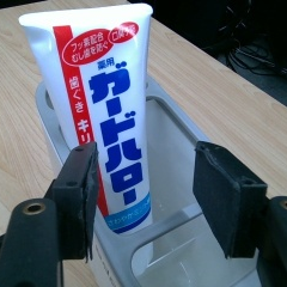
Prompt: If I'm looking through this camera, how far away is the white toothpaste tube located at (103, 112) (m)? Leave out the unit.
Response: 0.119

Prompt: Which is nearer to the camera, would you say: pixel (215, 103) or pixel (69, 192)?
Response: pixel (69, 192)

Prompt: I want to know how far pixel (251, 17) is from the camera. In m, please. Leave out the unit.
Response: 1.654

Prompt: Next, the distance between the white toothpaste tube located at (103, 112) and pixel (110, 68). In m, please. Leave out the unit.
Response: 0.020

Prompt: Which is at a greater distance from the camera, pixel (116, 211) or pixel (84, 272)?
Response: pixel (84, 272)

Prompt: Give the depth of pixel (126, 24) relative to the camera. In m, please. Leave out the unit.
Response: 0.112

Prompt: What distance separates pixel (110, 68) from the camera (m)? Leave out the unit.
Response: 0.114

